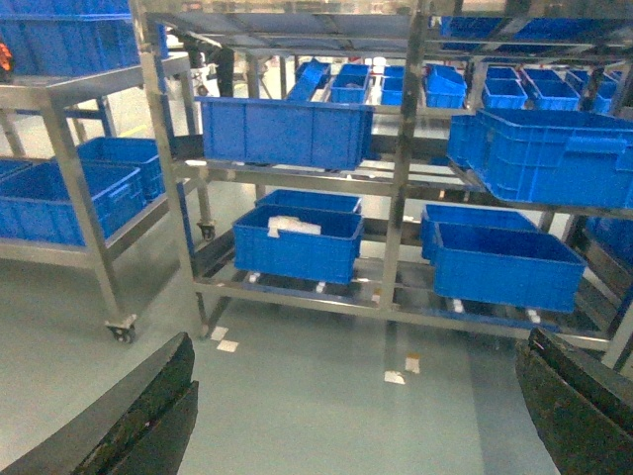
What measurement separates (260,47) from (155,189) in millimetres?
688

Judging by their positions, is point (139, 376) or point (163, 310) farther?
point (163, 310)

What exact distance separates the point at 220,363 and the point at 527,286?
1.042 m

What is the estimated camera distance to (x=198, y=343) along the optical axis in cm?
146.0

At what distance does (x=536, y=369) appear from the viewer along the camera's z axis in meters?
0.098

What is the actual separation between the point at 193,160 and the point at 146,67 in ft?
0.862

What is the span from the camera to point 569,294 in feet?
4.008

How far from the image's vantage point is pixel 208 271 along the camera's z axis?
1.437 metres

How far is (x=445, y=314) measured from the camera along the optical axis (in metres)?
1.229

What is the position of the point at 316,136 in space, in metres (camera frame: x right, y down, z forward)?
(-0.029, -0.300, 1.067)

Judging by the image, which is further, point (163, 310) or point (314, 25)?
point (163, 310)

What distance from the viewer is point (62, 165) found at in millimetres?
1099

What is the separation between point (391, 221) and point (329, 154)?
243 mm

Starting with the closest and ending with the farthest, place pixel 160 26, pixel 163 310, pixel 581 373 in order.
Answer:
pixel 581 373, pixel 160 26, pixel 163 310

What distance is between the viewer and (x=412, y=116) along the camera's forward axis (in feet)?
3.028

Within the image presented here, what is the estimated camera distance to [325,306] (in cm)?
127.1

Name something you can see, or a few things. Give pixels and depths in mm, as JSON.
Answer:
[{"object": "shelf", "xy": [405, 148], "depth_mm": 966}]

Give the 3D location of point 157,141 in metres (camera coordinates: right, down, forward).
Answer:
(-0.462, -0.294, 1.090)
